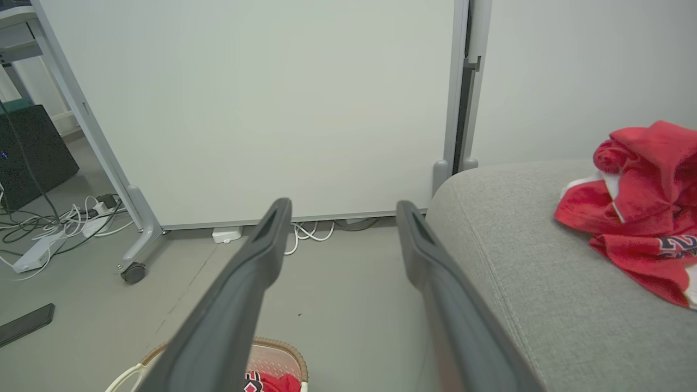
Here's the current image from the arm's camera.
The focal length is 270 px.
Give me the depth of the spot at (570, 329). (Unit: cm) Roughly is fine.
Estimated at 21 centimetres.
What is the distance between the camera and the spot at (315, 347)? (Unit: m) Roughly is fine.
I'd say 0.57 metres.
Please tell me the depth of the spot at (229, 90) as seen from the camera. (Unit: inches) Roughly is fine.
The spot at (229, 90) sits about 26 inches away.
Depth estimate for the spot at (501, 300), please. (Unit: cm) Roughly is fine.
It's about 26 centimetres away.
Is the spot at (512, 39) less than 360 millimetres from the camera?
No.
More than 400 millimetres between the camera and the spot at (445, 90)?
Yes.
